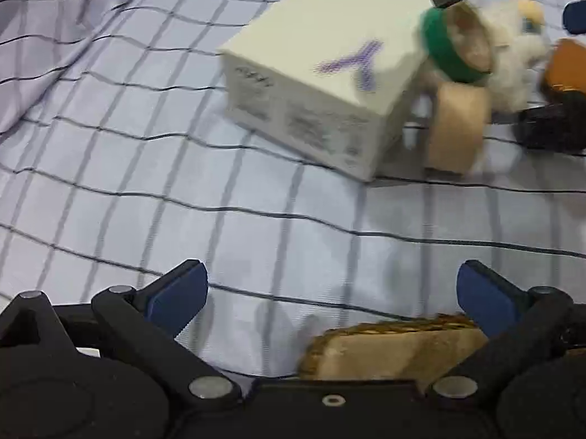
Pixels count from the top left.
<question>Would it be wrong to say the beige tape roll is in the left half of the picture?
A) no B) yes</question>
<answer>B)</answer>
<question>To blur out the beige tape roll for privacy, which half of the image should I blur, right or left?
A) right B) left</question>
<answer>A)</answer>
